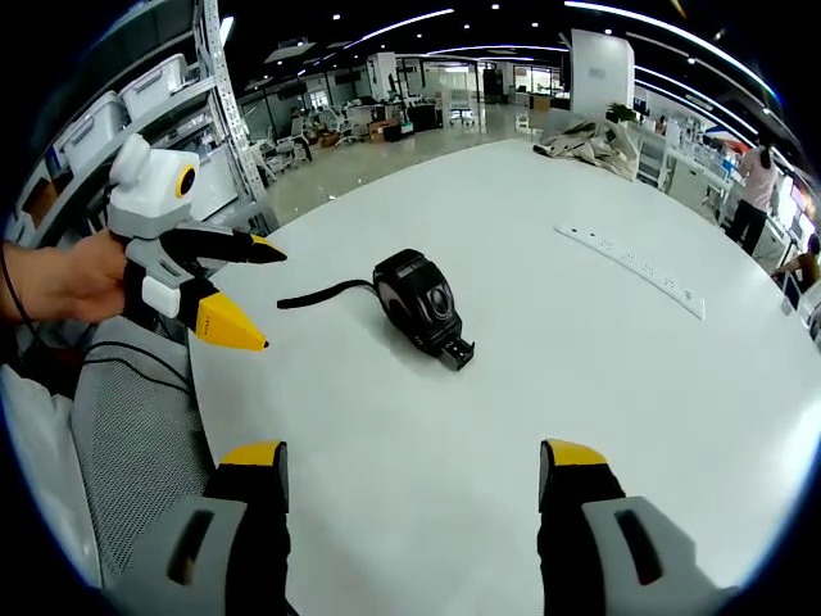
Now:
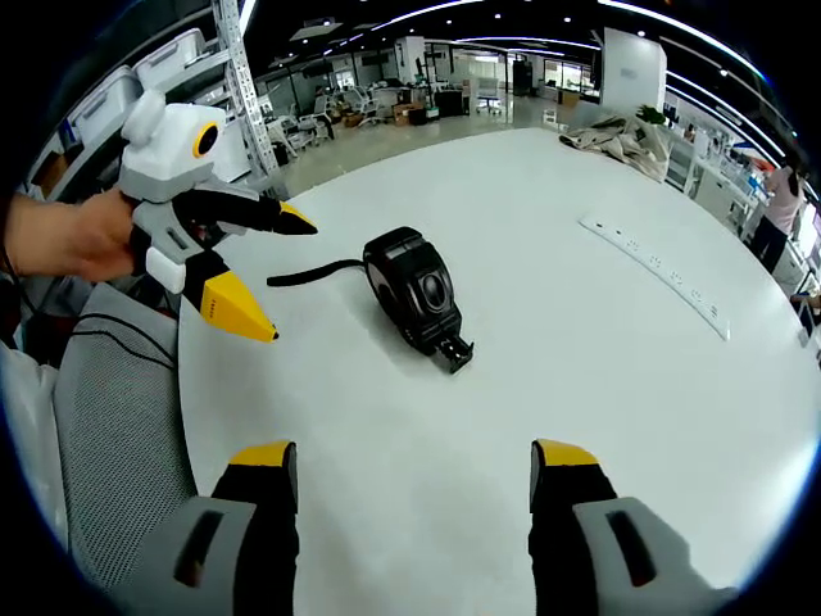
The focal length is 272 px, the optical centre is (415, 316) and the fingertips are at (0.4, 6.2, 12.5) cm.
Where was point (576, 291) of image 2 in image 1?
[558, 292]
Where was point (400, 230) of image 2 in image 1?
[405, 252]
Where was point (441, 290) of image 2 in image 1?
[445, 300]
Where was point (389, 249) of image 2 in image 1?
[399, 269]
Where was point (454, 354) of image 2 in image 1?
[459, 353]
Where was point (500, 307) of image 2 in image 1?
[493, 311]
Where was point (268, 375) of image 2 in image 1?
[286, 386]
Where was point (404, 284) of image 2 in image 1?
[415, 297]
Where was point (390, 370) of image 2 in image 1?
[400, 373]
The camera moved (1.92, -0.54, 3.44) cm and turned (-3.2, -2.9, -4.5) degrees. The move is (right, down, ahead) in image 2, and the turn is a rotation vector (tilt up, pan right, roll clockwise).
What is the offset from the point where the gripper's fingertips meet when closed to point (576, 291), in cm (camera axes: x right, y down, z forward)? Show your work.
Same point in image 1: (558, 292)
Lens distortion: too large to triangulate
Depth ≈ 25.2 cm
Right of the camera ≈ 17.1 cm
Down from the camera ≈ -2.7 cm
Offset = (right, down, depth) - fingertips = (17.1, -2.7, 25.2) - (0.4, 6.2, 12.5) = (16.7, -8.9, 12.7) cm
Between the fingers? no
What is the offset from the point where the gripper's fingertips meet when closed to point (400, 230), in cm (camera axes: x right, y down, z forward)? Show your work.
Same point in image 1: (405, 252)
Lens distortion: small
Without the rotation = (405, 252) rotated by (3.2, 2.9, 4.5) degrees = (424, 236)
Parallax in x = 424 - 400 = 24 px
Pixels from centre = 424 - 415 = 9 px
Depth = (focal length · move right - pixels from centre · move ahead) / parallax = (272 · 1.92 - 9 · 3.44) / 24 = (522.24 - 30.96) / 24 = 491.28 / 24 = 20.5 cm
Right of the camera ≈ -1.1 cm
Down from the camera ≈ -6.8 cm
Offset = (right, down, depth) - fingertips = (-1.1, -6.8, 20.5) - (0.4, 6.2, 12.5) = (-1.5, -13.0, 8.0) cm
Between the fingers? no
